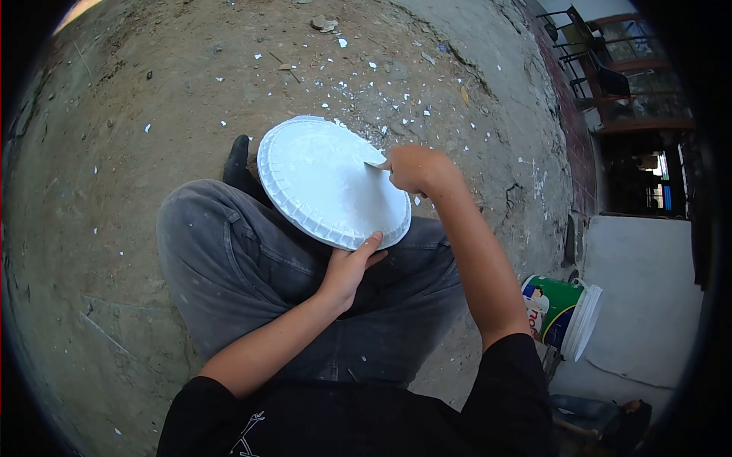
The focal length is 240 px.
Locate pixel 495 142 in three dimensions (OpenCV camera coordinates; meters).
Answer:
(0.515, -0.319, 0.687)

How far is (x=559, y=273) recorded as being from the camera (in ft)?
3.20

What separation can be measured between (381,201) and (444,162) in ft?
0.57

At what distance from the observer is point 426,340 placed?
39.3 cm

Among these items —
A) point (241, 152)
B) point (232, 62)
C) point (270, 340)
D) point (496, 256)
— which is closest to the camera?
point (496, 256)

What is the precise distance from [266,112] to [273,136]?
0.14m

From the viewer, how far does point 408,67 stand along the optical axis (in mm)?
566

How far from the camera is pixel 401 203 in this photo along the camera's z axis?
1.483ft

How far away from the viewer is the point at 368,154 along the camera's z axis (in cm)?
48.9

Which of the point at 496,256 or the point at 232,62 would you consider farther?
the point at 232,62

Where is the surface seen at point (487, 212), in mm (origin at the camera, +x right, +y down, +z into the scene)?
(435, -59, 667)

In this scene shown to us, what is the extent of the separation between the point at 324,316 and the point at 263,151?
10.70 inches

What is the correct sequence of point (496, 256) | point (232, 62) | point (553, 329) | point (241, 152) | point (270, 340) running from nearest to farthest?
point (496, 256)
point (270, 340)
point (241, 152)
point (232, 62)
point (553, 329)

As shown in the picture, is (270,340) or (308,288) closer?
(270,340)

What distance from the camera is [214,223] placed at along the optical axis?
252 mm

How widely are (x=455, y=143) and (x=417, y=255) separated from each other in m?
0.44

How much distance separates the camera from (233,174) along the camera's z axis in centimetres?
35.6

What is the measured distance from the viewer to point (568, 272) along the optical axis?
1.08 m

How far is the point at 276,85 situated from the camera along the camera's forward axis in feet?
1.47

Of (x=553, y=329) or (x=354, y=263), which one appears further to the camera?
(x=553, y=329)

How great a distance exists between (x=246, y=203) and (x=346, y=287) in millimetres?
183

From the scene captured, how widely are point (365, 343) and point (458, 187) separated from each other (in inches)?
10.94

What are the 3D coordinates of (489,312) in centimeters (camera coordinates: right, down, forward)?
(17.3, 10.3, 24.7)
